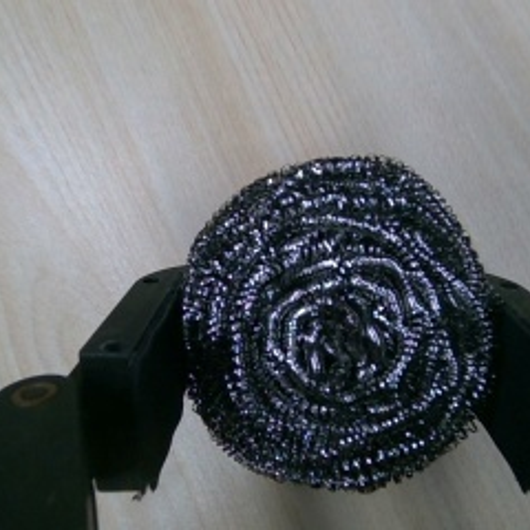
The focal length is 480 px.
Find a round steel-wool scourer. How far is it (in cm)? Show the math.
Pixel: (338, 334)
Edge pixels: (337, 160), (337, 486)
Size in pixels = 486 - 160 = 326 px
Physical size ≈ 4.9 cm
Distance from the camera = focal length * physical size / size in pixels = 480 * 4.9 / 326 = 7.2 cm
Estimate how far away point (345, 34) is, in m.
0.127
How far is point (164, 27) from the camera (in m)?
0.129
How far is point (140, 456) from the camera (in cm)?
6.8
